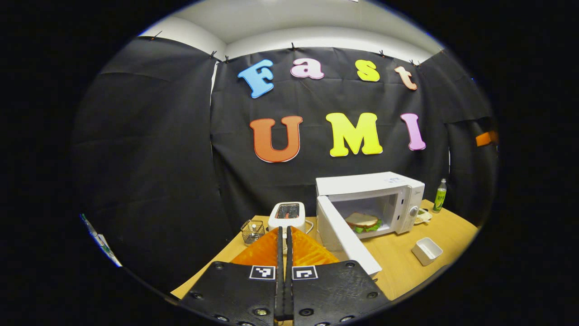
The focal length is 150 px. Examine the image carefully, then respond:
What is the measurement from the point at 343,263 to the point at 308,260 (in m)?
0.026

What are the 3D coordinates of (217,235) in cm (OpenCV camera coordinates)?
(-42.5, 48.3, 70.3)

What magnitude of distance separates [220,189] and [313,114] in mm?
730

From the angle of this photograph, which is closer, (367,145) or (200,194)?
(200,194)

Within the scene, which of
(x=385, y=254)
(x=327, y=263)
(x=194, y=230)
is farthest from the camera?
(x=194, y=230)

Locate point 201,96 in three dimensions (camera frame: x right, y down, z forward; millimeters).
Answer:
(-492, -447, 629)

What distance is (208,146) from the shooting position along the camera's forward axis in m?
0.709

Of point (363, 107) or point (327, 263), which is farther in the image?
point (363, 107)

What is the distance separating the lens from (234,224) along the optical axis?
2.700 ft

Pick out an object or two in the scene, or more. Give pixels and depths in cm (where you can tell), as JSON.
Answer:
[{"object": "small wire basket", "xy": [252, 231]}, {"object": "green bottle", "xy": [439, 195]}, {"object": "white toaster", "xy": [287, 216], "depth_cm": 44.8}]

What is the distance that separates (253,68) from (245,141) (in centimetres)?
60.4

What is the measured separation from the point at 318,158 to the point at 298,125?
0.238m

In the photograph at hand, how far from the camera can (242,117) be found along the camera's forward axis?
0.783 m

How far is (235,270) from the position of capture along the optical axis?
0.059 m

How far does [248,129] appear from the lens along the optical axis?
794 mm

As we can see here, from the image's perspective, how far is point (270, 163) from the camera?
79.6 centimetres

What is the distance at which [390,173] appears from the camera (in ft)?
1.841

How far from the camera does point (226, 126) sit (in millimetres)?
762
